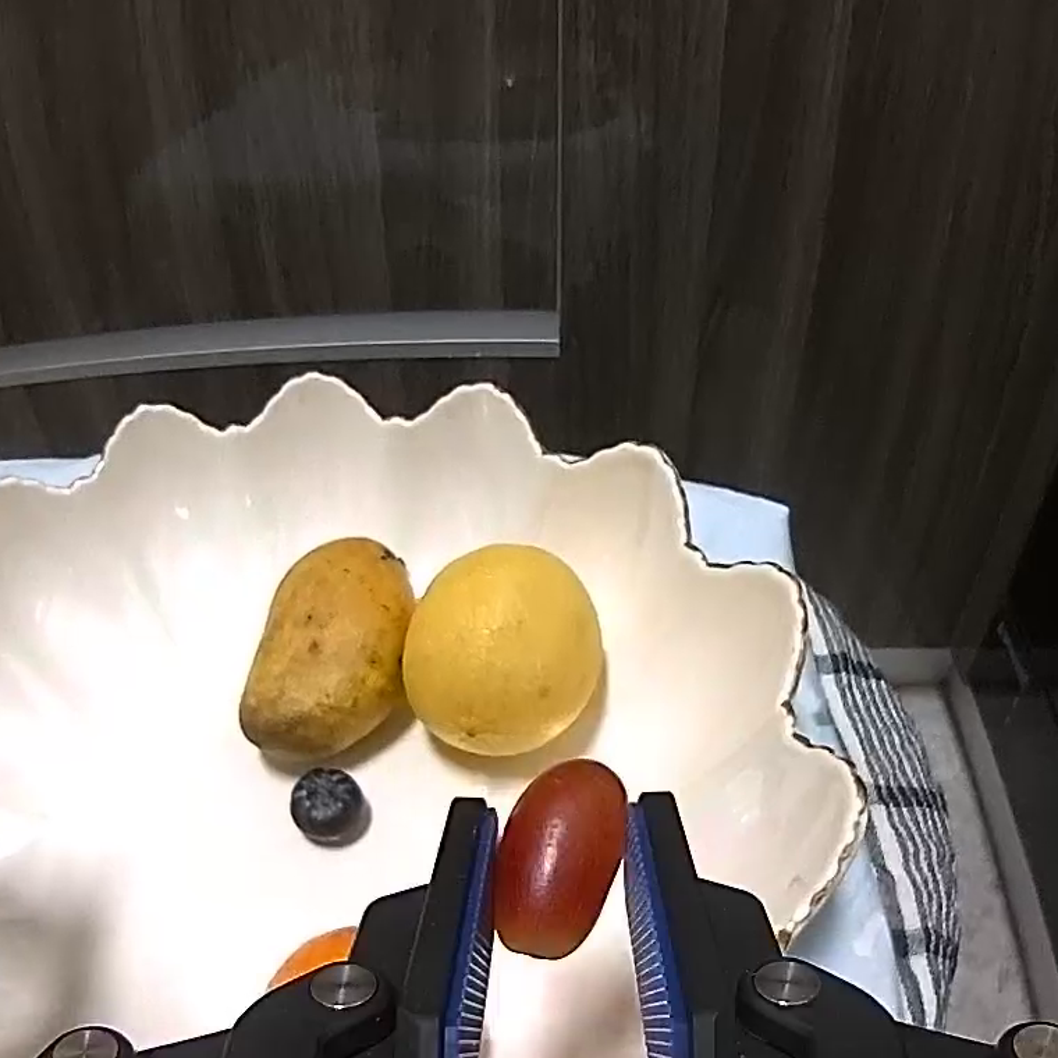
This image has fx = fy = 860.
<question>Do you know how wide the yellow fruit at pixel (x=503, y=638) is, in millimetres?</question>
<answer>52 millimetres or so.</answer>
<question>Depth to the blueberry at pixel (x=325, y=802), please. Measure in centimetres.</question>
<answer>Maybe 22 centimetres.</answer>
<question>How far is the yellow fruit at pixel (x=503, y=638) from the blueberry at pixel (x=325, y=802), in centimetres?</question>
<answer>Estimated: 7 centimetres.</answer>
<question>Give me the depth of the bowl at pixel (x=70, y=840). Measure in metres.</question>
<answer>I'd estimate 0.22 metres.</answer>
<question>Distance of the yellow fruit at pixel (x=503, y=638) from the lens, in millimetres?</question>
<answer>Roughly 216 millimetres.</answer>
